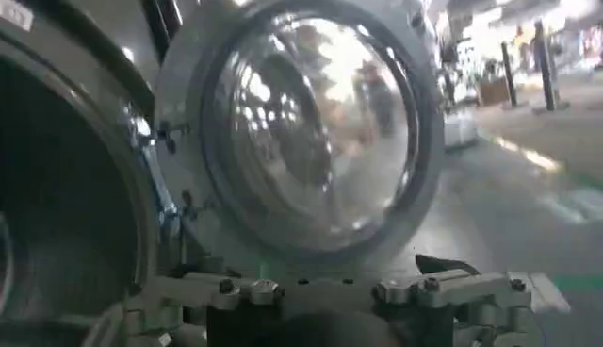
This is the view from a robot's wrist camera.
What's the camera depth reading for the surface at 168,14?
565 mm
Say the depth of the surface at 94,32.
389 mm
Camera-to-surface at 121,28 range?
434 mm
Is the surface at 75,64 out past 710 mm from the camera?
no
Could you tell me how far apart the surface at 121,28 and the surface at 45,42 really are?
106 mm
